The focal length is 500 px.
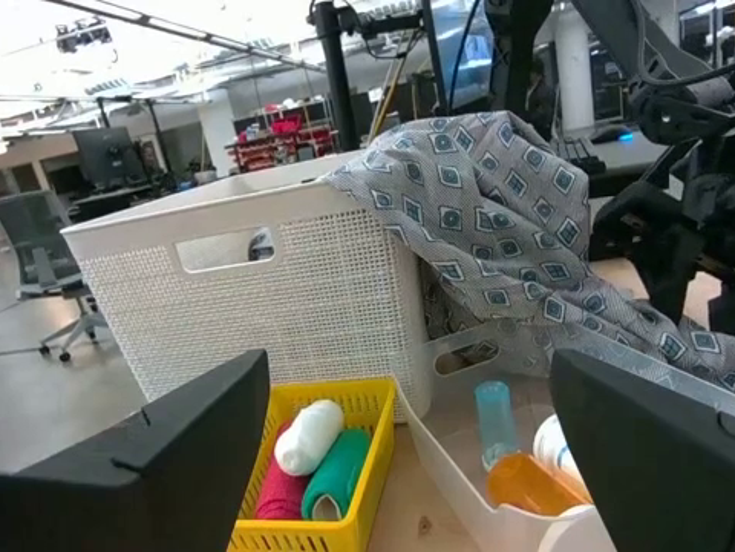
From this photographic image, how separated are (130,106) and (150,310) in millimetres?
5277

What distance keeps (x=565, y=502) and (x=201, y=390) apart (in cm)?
24.2

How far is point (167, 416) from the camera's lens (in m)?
0.073

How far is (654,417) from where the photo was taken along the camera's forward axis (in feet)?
0.240

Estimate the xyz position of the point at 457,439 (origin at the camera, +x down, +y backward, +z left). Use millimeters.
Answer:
(129, -390, -71)

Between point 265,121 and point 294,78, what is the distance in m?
0.546

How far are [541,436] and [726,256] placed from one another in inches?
8.93

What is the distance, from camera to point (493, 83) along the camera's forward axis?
2.066 ft

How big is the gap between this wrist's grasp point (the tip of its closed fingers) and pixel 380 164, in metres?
0.255

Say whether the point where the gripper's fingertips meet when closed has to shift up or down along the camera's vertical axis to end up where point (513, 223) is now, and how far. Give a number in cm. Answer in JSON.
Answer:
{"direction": "up", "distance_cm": 5.9}

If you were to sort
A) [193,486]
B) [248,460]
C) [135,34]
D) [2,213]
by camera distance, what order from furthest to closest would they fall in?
[135,34]
[2,213]
[248,460]
[193,486]

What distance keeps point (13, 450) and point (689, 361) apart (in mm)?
2776

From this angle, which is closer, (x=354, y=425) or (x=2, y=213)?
(x=354, y=425)

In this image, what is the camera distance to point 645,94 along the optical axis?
17.83 inches

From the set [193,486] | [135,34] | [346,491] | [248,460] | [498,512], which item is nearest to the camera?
[193,486]

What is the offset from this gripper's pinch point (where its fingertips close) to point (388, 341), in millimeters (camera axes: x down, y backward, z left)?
(31, -280, -6)

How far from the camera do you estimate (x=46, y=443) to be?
225.6 cm

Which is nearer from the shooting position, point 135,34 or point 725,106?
point 725,106

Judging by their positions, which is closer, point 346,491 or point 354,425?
point 346,491

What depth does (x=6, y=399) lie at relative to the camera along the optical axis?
2.833 m

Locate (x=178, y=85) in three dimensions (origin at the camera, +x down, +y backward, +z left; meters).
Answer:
(-1.878, -4.878, 1.863)

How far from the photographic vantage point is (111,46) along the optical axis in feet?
15.345

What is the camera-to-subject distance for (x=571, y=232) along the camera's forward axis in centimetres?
38.3

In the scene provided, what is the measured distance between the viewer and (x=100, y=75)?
15.630 feet

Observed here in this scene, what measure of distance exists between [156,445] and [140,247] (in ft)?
1.233

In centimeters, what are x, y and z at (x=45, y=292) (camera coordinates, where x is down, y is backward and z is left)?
(10.9, -329.3, 215.9)

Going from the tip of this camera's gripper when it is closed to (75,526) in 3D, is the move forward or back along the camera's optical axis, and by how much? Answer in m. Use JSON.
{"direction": "back", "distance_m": 0.062}
